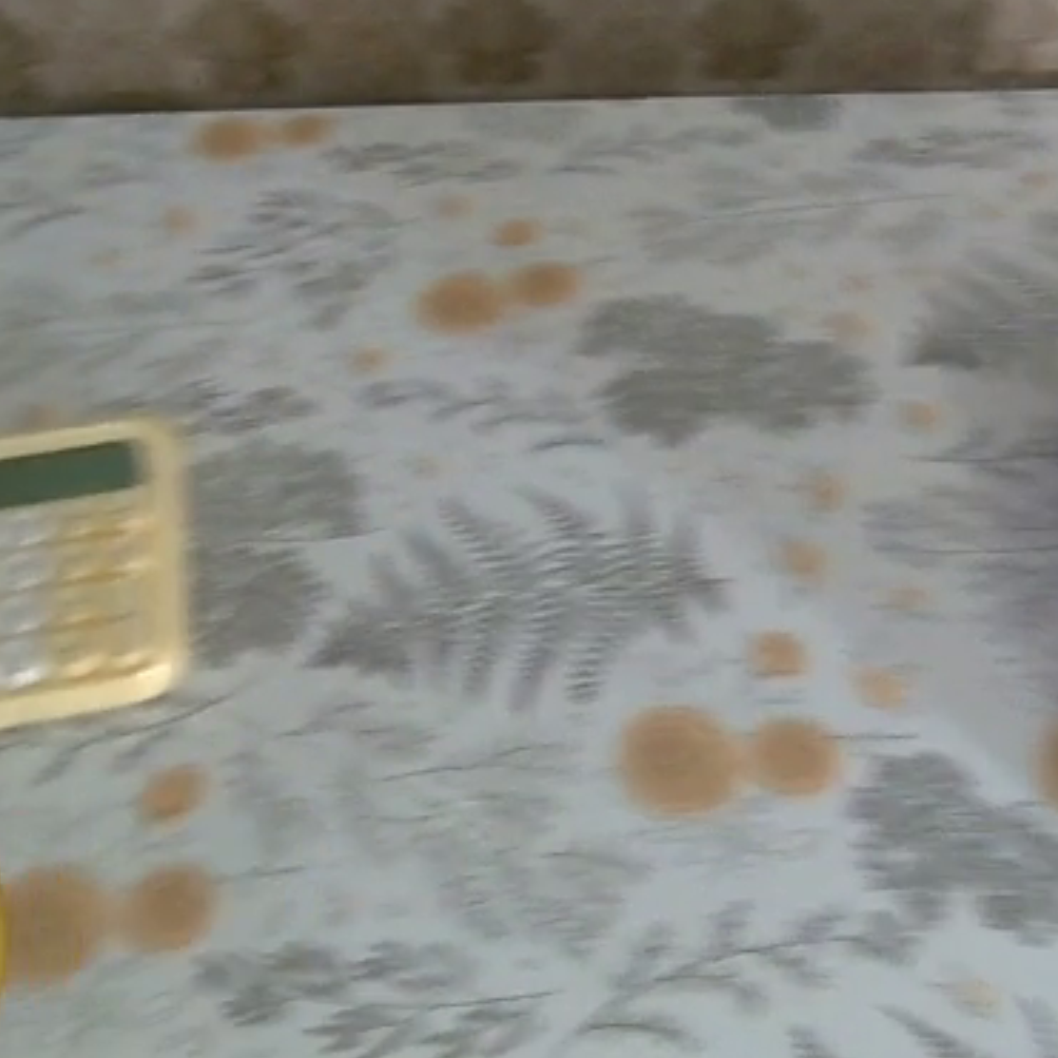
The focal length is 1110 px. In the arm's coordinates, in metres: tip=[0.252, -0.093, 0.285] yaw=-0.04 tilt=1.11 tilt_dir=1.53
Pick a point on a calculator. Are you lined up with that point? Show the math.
Calculator: at (12, 580)
Where the gripper would land, going straight down: below the image
Gap right in the image ≈ -0.199 m
Gap up in the image ≈ 0.189 m
Image right, in the arm's axes = (cos(yaw), sin(yaw)) = (cos(-0.04), sin(-0.04)) = (0.999, -0.040)
Image up, in the arm's axes = (-sin(yaw), cos(yaw)) = (0.040, 0.999)
Move = gap right × image right + gap up × image up = -0.199 × (0.999, -0.040) + 0.189 × (0.040, 0.999) = (-0.191, 0.197) m
Goal = tip + move = (0.252, -0.093) + (-0.191, 0.197) = (0.061, 0.104) m
Distance to move = √((-0.191)² + 0.197²) = 0.274 m
Lined up (within 0.02 m)? 0.274 ≥ 0.02, so no
